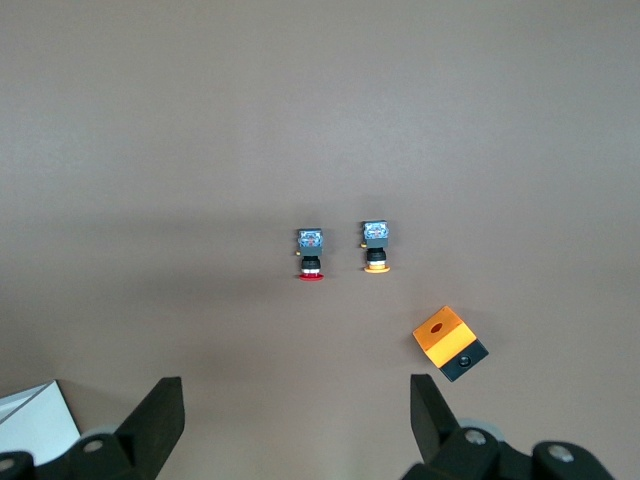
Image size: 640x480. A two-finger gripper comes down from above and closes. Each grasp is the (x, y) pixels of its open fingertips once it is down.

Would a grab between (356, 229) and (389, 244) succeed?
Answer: Yes

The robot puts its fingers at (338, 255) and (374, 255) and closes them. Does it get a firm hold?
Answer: No

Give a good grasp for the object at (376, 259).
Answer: [[353, 246], [391, 243]]

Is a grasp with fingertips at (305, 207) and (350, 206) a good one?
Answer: No

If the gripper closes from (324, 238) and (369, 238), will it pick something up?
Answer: No

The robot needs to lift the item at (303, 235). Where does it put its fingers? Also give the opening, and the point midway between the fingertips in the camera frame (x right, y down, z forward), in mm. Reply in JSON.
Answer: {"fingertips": [[293, 240], [328, 240]], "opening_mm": 53, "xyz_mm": [-17, -2, 590]}

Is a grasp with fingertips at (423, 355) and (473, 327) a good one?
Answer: Yes

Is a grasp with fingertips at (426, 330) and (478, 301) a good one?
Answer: No

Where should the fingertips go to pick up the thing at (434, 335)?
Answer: [[427, 363], [474, 326]]

